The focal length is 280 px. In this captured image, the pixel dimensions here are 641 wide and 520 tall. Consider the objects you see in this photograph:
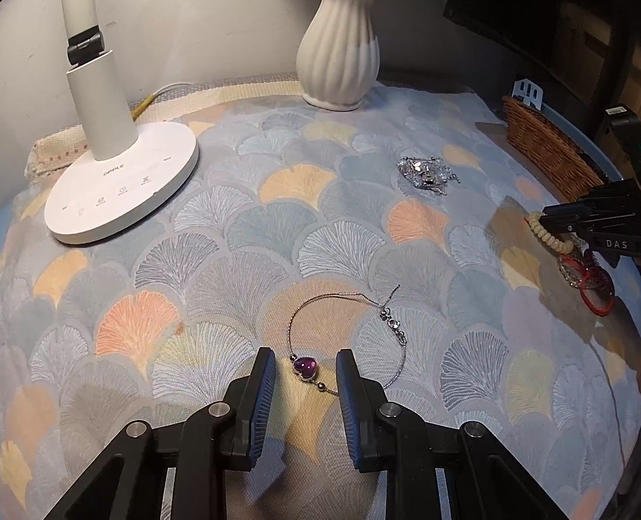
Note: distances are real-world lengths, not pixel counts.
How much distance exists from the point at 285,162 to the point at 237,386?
181 millimetres

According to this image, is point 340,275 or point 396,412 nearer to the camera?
point 396,412

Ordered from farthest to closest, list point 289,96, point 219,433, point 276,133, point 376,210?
point 289,96
point 276,133
point 376,210
point 219,433

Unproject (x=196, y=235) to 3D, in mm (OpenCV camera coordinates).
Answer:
(-78, -17, 165)

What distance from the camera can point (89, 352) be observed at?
0.110m

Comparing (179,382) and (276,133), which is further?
(276,133)

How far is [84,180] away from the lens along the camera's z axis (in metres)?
0.175

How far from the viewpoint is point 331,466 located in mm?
96

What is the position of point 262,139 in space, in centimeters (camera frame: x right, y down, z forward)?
(-5.2, -11.3, 23.9)

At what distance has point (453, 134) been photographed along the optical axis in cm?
29.9

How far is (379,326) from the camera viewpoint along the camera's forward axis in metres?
0.140

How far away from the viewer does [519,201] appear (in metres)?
0.235

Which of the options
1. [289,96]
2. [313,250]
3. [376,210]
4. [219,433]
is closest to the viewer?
[219,433]

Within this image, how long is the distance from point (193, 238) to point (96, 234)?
0.258 ft

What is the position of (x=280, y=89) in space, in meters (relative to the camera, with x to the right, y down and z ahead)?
(-0.047, -0.217, 0.305)

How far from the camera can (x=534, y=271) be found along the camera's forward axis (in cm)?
17.9

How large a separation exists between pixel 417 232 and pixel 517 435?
0.483ft

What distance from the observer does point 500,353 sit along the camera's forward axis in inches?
5.31

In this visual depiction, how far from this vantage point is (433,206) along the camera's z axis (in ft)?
0.669

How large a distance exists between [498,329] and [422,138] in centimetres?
22.0

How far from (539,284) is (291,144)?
241 mm

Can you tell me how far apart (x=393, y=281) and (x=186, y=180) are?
171 mm

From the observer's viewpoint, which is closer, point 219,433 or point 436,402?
point 219,433
